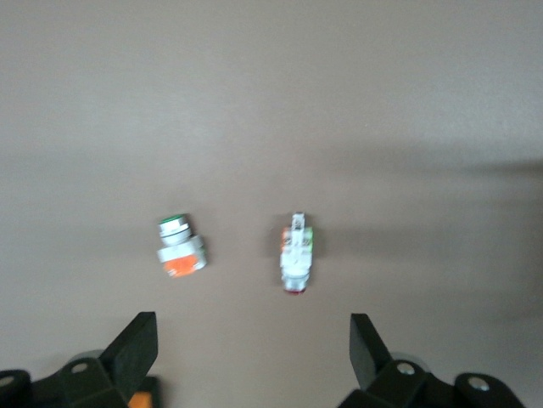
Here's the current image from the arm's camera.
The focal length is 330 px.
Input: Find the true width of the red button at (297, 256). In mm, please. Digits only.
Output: 31
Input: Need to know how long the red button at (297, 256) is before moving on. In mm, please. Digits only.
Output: 83
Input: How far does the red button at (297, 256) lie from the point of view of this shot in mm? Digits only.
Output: 331
